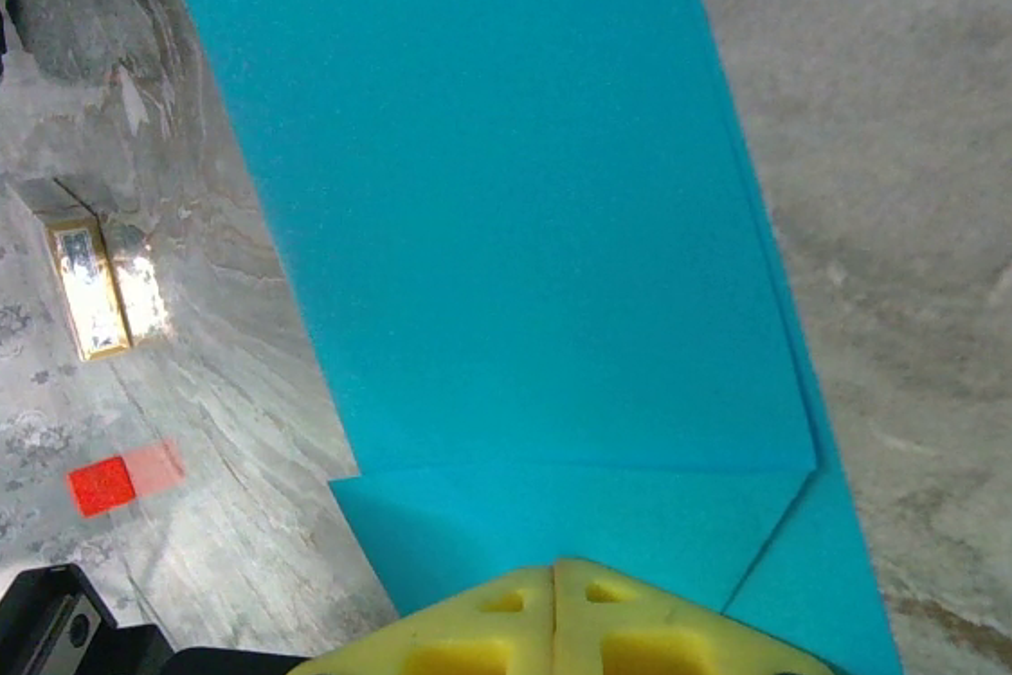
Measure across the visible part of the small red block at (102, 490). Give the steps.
Physical size ≈ 3.0 cm
Edge pixels: (93, 465), (109, 509)
Size in the image = √((109 − 93)² + (509 − 465)²) = 47 px
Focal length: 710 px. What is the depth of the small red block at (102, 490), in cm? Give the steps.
Distance from the camera = focal length × physical size / size in the image = 710 × 3.0 / 47 = 45.3 cm
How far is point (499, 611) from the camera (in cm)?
7.8
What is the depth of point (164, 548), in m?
0.414
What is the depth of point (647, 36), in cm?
6.1
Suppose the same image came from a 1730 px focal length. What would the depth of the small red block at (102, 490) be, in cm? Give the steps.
Distance from the camera = focal length × physical size / size in the image = 1730 × 3.0 / 47 = 110.4 cm
